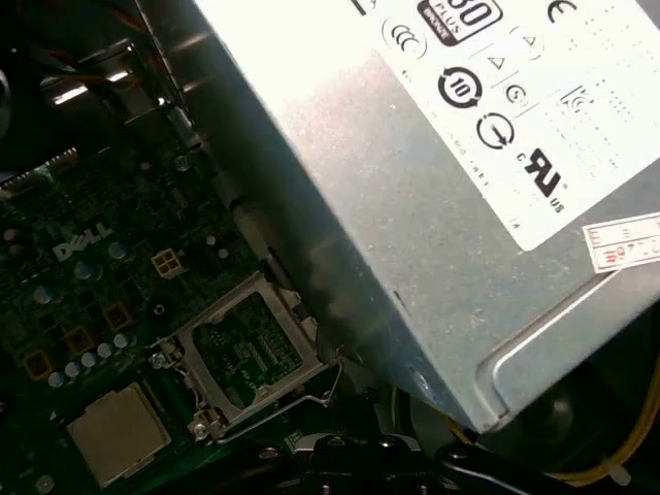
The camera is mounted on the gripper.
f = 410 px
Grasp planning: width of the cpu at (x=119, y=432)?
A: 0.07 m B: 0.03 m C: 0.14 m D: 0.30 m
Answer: B: 0.03 m
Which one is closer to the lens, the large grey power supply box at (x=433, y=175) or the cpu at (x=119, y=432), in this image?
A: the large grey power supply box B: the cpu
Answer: A: the large grey power supply box
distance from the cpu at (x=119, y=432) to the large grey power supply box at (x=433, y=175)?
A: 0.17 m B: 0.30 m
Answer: A: 0.17 m
